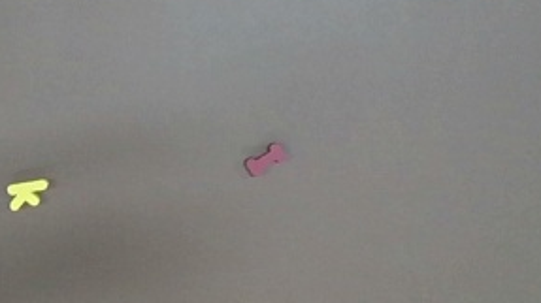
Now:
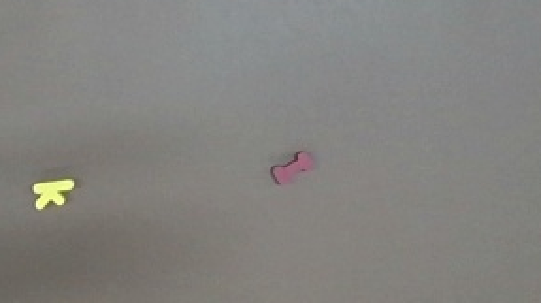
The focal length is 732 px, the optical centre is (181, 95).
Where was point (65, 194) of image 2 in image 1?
[39, 195]
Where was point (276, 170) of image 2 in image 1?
[249, 162]
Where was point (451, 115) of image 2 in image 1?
[423, 101]
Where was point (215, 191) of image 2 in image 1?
[190, 185]
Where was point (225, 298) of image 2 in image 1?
[204, 292]
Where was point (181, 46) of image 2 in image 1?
[150, 42]
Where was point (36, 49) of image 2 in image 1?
[5, 51]
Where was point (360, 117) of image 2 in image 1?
[332, 106]
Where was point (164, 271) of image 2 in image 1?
[142, 268]
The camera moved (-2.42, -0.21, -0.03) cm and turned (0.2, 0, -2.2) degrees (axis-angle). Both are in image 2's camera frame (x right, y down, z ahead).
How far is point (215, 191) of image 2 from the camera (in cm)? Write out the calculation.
Match in image 1: (190, 185)
Lens distortion: small
With the camera's turn undone = (190, 185) rotated by (-0.2, 0, 2.2) degrees = (186, 188)
Shift in x = 186 - 215 = -29 px
Pixels from centre = 186 - 181 = 5 px
Depth = (focal length × move right - pixels from centre × move ahead) / shift = (732 × (-2.42) - 5 × (-0.03)) / (-29) = (-1771.44 - (-0.15)) / (-29) = -1771.29 / (-29) = 61.1 cm
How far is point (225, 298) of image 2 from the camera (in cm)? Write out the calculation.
Match in image 1: (204, 292)
Lens distortion: small
With the camera's turn undone = (204, 292) rotated by (-0.2, 0, 2.2) degrees = (196, 295)
Shift in x = 196 - 225 = -29 px
Pixels from centre = 196 - 181 = 15 px
Depth = (focal length × move right - pixels from centre × move ahead) / shift = (732 × (-2.42) - 15 × (-0.03)) / (-29) = (-1771.44 - (-0.45)) / (-29) = -1770.99 / (-29) = 61.1 cm
